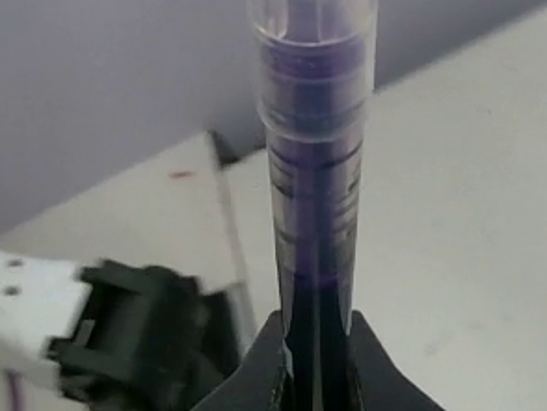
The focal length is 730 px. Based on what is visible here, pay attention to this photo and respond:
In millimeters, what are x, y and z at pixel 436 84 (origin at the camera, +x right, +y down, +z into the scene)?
(141, -104, 626)

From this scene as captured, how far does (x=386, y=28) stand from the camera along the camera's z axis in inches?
26.08

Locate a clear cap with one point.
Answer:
(309, 49)

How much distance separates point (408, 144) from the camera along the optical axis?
596 millimetres

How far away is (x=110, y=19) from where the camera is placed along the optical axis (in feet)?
2.02

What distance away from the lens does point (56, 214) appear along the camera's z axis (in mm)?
728

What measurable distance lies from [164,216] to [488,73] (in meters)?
0.31

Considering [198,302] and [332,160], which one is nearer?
[332,160]

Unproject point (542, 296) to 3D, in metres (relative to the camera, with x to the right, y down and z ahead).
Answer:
(0.174, 0.059, 0.459)

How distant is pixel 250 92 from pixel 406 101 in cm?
14.8

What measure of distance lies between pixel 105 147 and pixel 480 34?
1.210ft

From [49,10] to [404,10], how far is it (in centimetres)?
30.1

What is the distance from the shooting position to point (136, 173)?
2.344 ft

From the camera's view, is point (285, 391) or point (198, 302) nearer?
point (285, 391)

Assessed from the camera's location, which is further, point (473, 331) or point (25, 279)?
point (473, 331)

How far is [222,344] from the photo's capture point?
1.723 feet

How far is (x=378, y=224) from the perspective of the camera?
55.7cm

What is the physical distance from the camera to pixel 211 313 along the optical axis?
1.814 feet
